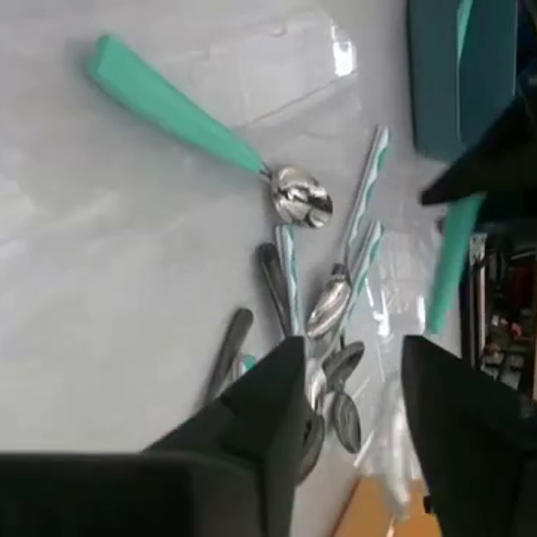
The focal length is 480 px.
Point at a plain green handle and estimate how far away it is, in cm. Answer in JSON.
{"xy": [129, 79], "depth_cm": 19.0}
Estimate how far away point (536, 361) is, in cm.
332.1
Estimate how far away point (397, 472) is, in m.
0.585
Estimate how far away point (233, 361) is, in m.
0.287
